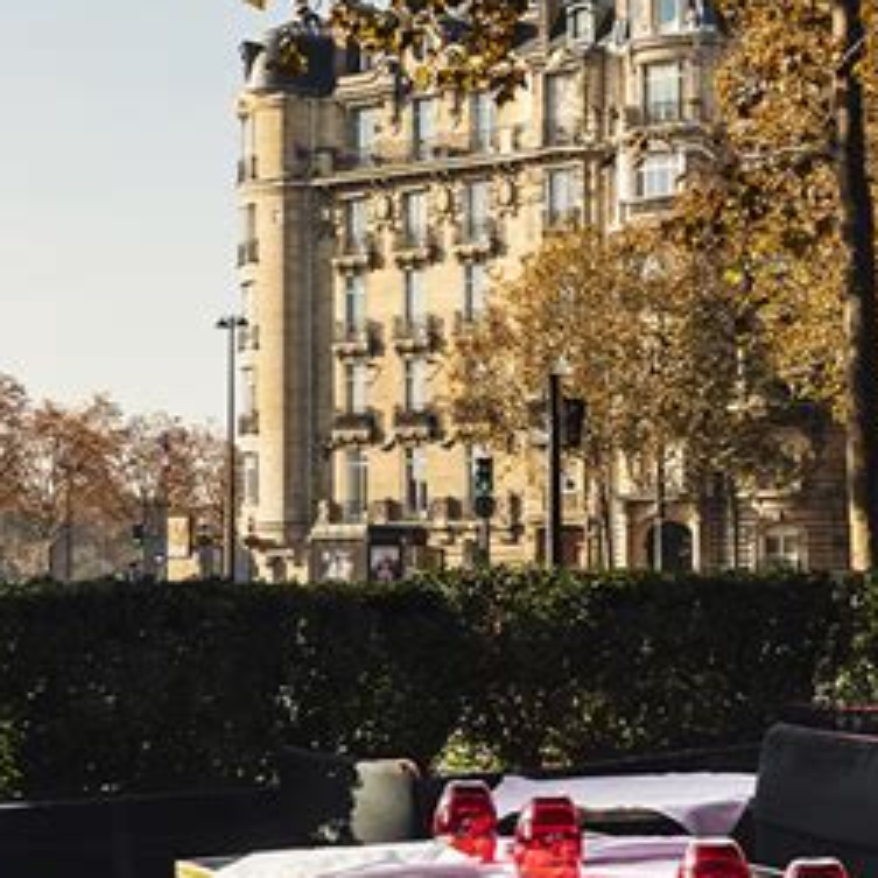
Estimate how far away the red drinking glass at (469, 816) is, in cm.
405.9
